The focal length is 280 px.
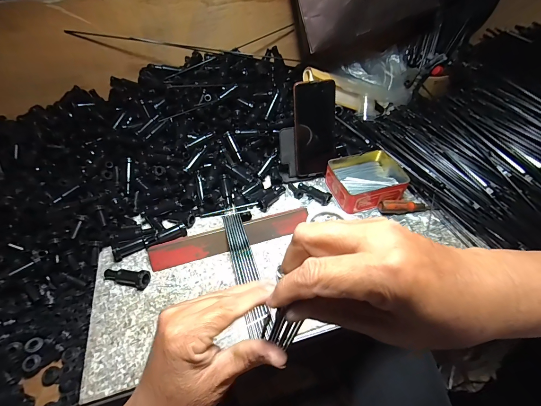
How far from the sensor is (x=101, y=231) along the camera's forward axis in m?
0.454

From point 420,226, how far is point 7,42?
0.862 metres

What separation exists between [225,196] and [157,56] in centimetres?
37.6

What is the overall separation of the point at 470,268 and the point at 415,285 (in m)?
0.047

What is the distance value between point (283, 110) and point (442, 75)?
1.389 ft

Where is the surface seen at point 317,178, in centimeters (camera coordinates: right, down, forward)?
(9.4, -4.9, 56.8)

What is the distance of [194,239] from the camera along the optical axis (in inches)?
17.45

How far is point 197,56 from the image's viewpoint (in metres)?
0.630

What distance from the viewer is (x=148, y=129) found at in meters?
0.552

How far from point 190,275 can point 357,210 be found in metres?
0.301

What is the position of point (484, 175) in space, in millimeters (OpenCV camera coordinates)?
(374, -48, 491)

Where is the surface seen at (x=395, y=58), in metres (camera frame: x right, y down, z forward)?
(0.303, -0.349, 0.678)

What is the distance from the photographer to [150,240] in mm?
452

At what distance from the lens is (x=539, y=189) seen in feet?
1.485

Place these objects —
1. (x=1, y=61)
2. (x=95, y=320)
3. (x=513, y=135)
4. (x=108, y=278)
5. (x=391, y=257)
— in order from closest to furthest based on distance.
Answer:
1. (x=391, y=257)
2. (x=95, y=320)
3. (x=108, y=278)
4. (x=513, y=135)
5. (x=1, y=61)

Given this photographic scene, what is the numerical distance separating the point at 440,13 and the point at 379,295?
79.0 cm

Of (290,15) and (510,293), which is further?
(290,15)

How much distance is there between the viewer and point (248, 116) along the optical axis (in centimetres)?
57.1

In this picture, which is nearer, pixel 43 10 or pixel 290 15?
pixel 43 10

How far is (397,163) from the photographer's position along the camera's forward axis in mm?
525

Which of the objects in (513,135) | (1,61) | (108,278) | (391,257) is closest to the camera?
(391,257)

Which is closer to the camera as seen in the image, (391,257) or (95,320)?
(391,257)

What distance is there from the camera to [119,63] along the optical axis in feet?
2.019
